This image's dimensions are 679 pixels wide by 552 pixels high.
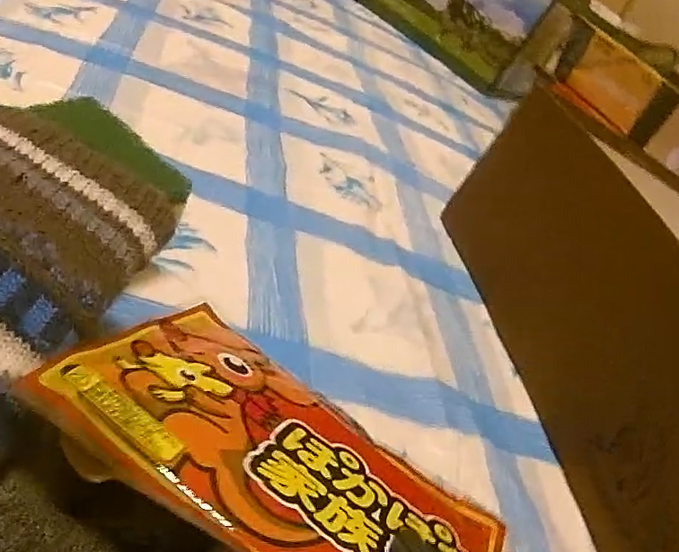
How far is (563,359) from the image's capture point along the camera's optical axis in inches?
13.12

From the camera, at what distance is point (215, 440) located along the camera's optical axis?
16.3 centimetres

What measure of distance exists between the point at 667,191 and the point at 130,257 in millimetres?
444

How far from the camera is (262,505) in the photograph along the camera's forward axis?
0.150 m

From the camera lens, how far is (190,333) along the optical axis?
0.685 ft

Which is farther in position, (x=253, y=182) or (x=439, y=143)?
(x=439, y=143)

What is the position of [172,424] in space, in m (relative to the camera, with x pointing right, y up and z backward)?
(-0.041, -0.036, -0.159)

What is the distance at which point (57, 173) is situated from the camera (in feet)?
0.633

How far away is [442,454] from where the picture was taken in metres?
0.275

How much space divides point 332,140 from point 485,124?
0.330 metres

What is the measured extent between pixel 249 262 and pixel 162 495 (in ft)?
0.594

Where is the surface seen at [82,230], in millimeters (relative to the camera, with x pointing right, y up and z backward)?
(-74, 15, -185)

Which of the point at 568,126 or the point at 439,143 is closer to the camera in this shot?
the point at 568,126

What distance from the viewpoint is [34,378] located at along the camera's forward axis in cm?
15.0

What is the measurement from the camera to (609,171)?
338mm

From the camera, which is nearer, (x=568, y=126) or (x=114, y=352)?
(x=114, y=352)

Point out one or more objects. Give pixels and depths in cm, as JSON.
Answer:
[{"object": "orange warmer pack", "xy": [268, 453], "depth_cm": 17.0}]

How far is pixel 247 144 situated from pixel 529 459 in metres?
0.242
